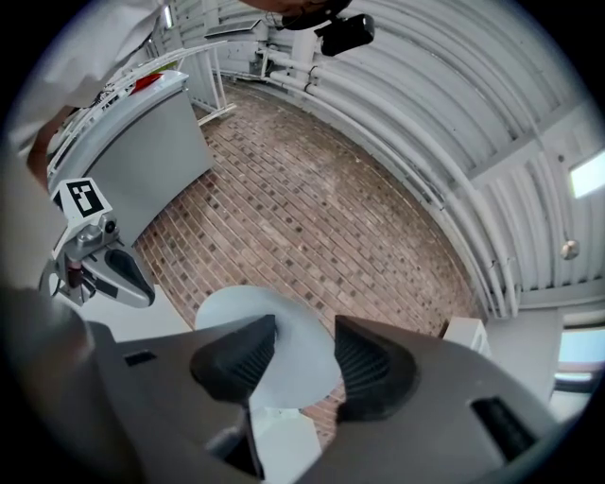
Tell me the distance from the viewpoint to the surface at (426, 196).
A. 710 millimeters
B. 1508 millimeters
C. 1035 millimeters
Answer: C.
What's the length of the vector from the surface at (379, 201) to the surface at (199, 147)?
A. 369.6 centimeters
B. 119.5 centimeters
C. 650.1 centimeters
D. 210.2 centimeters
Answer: B.
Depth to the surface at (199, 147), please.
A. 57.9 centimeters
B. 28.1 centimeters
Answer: A.
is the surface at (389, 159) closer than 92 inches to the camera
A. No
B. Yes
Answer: B.
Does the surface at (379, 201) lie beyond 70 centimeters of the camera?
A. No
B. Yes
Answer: B.
